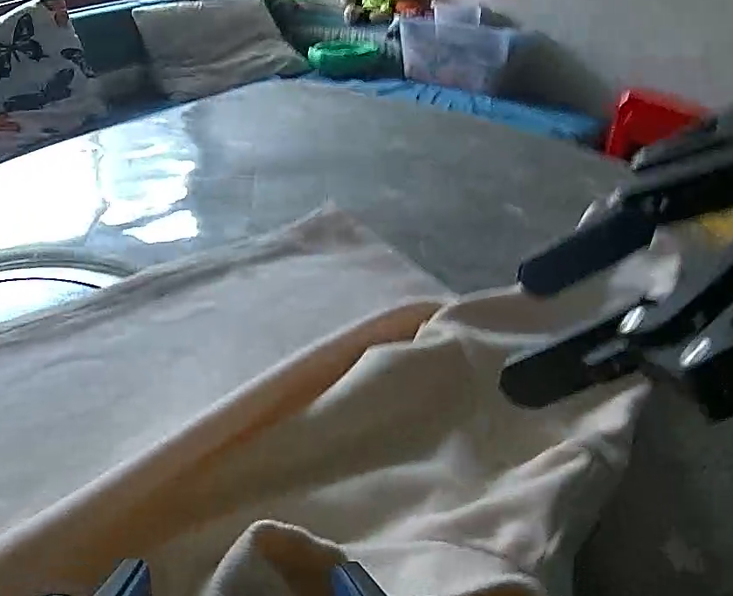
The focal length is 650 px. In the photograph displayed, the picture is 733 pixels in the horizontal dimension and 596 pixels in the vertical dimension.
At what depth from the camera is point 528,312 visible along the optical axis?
0.312 meters

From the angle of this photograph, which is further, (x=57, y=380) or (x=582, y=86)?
(x=582, y=86)

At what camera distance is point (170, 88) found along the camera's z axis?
217.7cm

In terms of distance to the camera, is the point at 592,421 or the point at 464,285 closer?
the point at 592,421

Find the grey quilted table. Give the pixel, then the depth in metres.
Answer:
(370,171), 0.534 metres

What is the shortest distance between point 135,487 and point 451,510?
0.348 ft

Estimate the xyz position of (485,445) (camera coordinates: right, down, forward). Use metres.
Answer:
(0.046, 0.054, 0.237)

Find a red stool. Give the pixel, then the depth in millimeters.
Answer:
(649, 114), 1726 millimeters

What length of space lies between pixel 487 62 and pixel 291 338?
2033 mm

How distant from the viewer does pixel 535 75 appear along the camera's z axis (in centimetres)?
226.3

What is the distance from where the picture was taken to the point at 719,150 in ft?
0.660

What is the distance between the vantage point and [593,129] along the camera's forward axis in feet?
6.374

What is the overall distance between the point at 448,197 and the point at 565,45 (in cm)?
196.9

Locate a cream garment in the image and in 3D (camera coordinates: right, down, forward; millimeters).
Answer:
(152, 415), at (-90, 49, 259)

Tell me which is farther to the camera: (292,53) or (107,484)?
(292,53)

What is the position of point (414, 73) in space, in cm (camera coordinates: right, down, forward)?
(19.9, -82.1, 227.6)

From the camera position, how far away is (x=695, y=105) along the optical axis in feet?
6.065

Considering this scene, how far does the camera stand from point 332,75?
2.307 m

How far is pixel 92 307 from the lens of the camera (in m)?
0.334

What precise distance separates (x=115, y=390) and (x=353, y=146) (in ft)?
1.263
